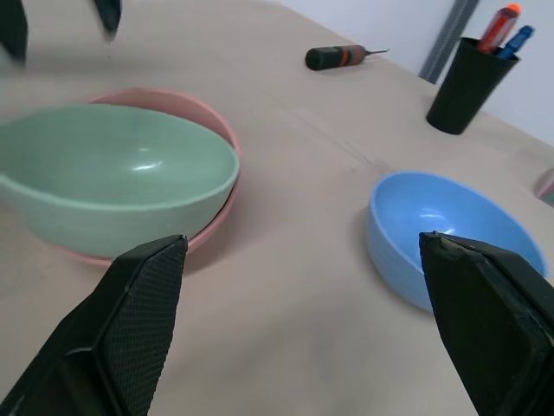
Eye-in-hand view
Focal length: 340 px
- distance to the pink bowl at x=212, y=117 minus distance to the spot at x=490, y=269 (cm): 21.0
- the spot at x=465, y=22 compared to the spot at x=467, y=301, nearer: spot at x=467, y=301
- depth order the spot at x=360, y=279 vs the spot at x=14, y=360 - farther: spot at x=360, y=279
- the spot at x=130, y=163 distance from viewpoint (cm): 27.1
- the spot at x=170, y=158 depth value (cm): 27.5
- Euclidean the spot at x=130, y=163–the pink bowl at x=212, y=117 (cm): 7.5
